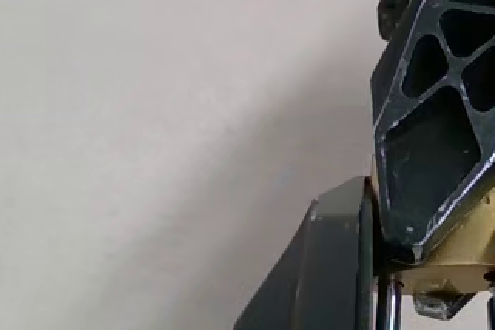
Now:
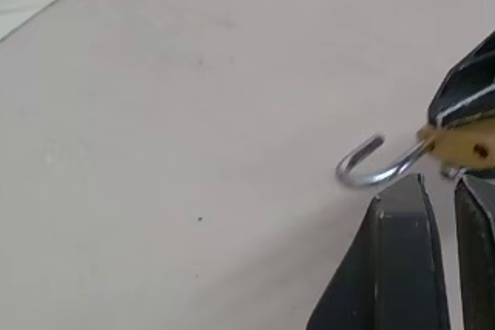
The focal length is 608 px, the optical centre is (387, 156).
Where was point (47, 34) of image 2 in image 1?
out of view
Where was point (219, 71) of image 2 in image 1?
out of view
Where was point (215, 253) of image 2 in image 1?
out of view
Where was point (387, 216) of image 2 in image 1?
on the gripper
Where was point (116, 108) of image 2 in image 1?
out of view
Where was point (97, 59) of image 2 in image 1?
out of view
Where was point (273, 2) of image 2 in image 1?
out of view
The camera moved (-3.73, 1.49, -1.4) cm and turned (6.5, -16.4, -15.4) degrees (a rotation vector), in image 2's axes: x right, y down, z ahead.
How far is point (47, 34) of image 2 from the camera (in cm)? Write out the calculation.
In image 1: out of view, so can't triangulate
Depth ~ 28.6 cm
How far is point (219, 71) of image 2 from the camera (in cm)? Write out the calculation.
In image 1: out of view, so can't triangulate
Depth ~ 30.8 cm
